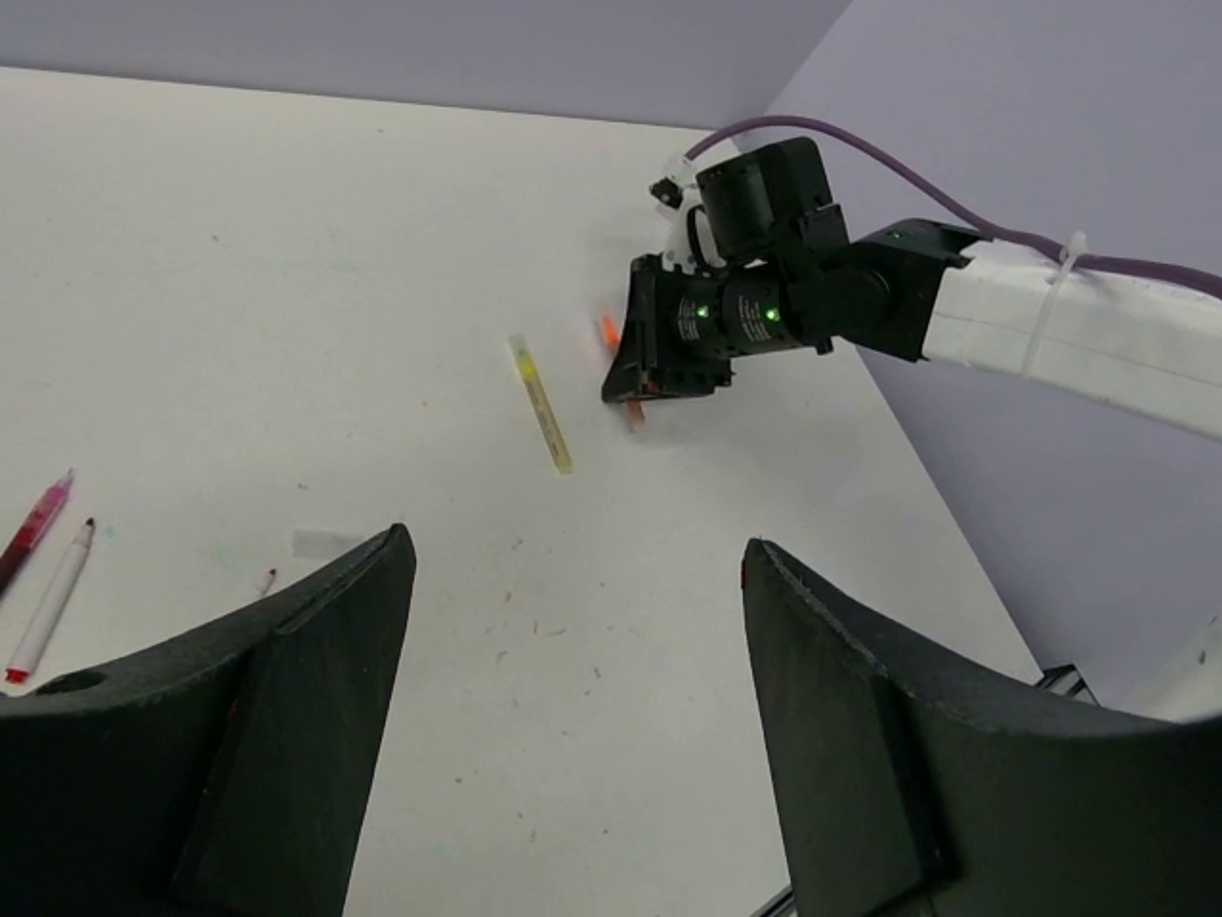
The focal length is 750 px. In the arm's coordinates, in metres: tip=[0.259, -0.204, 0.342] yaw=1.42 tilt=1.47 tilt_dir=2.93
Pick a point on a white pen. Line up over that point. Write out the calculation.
White pen: pixel (35, 639)
Going straight down, the gripper lands at: (304, 787)
Gap right in the picture ≈ -0.141 m
Gap up in the picture ≈ 0.054 m
Picture right, in the arm's axes = (cos(yaw), sin(yaw)) = (cos(1.42), sin(1.42)) = (0.150, 0.989)
Picture up, in the arm's axes = (-sin(yaw), cos(yaw)) = (-0.989, 0.150)
Move = gap right * picture right + gap up * picture up = -0.141 * (0.150, 0.989) + 0.054 * (-0.989, 0.150) = (-0.075, -0.131) m
Goal = tip + move = (0.259, -0.204) + (-0.075, -0.131) = (0.184, -0.335) m
Length of the move = sqrt((-0.075)^2 + (-0.131)^2) = 0.151 m
Lined up to begin with (within 0.02 m)? 0.151 >= 0.02, so no
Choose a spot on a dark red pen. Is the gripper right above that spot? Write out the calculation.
Dark red pen: pixel (52, 501)
Going straight down, the gripper lands at: (304, 787)
Gap right in the picture ≈ -0.160 m
Gap up in the picture ≈ 0.126 m
Picture right, in the arm's axes = (cos(yaw), sin(yaw)) = (cos(1.42), sin(1.42)) = (0.150, 0.989)
Picture up, in the arm's axes = (-sin(yaw), cos(yaw)) = (-0.989, 0.150)
Move = gap right * picture right + gap up * picture up = -0.160 * (0.150, 0.989) + 0.126 * (-0.989, 0.150) = (-0.149, -0.139) m
Goal = tip + move = (0.259, -0.204) + (-0.149, -0.139) = (0.110, -0.343) m
Length of the move = sqrt((-0.149)^2 + (-0.139)^2) = 0.204 m
Lined up (within 0.02 m)? 0.204 >= 0.02, so no
